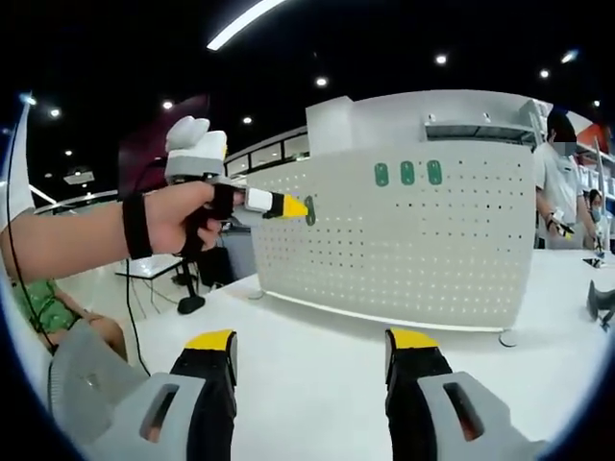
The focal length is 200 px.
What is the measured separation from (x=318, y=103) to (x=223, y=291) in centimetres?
309.9

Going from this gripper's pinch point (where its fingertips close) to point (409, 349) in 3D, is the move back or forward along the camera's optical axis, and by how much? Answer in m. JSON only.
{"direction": "back", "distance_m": 0.051}

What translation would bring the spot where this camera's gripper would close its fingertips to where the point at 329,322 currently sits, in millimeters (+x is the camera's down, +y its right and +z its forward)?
(142, 31, 315)

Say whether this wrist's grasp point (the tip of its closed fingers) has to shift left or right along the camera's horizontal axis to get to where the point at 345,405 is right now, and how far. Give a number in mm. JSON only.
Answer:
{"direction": "right", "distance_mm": 38}

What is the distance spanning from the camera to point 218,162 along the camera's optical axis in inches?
7.39

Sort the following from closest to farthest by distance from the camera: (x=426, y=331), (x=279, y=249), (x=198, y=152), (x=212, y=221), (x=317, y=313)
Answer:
(x=198, y=152) → (x=212, y=221) → (x=426, y=331) → (x=317, y=313) → (x=279, y=249)

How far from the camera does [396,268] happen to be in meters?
0.379

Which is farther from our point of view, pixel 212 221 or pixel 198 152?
pixel 212 221

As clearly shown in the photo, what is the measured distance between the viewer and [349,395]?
23.0 centimetres

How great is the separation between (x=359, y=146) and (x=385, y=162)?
102.88 inches

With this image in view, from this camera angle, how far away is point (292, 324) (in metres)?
0.445

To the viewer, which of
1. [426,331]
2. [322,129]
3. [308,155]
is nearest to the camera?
[426,331]

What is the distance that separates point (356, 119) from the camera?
2.589 m

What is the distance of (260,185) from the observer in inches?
21.50

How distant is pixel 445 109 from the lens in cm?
187.5

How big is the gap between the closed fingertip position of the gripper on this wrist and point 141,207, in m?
0.177

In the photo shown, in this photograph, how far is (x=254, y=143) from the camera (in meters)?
4.244

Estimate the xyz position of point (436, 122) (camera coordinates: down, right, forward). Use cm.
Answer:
(-120.7, 132.1, 157.6)

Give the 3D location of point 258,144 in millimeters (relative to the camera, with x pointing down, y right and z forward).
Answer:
(-2154, -1198, 4260)

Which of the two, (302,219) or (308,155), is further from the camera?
(308,155)

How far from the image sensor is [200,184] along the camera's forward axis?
0.577 feet

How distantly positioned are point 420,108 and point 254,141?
139.95 inches

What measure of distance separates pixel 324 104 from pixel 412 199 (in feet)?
9.711

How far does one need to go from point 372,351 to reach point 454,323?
188 mm

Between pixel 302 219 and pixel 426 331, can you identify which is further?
pixel 302 219

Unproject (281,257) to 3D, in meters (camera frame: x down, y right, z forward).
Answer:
(0.056, -0.081, 0.554)

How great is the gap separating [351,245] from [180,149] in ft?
1.181
